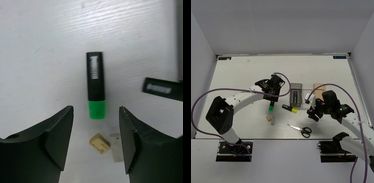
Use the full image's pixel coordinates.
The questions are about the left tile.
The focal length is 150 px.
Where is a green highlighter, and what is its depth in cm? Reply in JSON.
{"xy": [96, 89], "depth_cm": 22.5}
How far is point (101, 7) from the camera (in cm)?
20.3
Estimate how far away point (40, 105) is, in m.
0.26
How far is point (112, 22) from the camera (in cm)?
20.8
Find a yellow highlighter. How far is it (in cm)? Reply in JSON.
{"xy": [172, 90], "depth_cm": 21.9}
